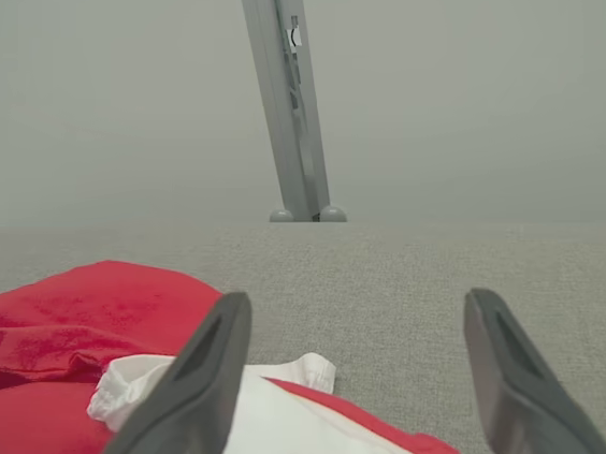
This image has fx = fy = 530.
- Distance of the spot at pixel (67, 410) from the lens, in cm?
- 23.5 cm
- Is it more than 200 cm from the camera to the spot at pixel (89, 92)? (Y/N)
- N
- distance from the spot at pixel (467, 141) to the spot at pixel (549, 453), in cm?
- 65.9 cm
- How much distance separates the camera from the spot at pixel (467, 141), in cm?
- 68.5 cm
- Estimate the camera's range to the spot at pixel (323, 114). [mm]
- 730 mm
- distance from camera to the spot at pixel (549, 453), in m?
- 0.067 m
